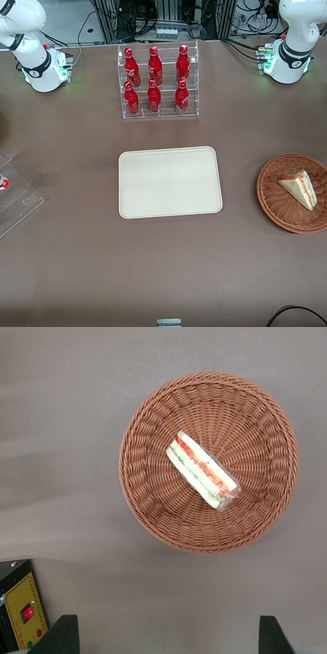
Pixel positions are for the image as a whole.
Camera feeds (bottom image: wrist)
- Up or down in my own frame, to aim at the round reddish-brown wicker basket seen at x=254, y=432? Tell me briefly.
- Camera frame says up.
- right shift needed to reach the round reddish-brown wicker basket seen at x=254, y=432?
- yes
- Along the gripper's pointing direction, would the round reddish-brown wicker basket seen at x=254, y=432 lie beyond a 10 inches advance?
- yes
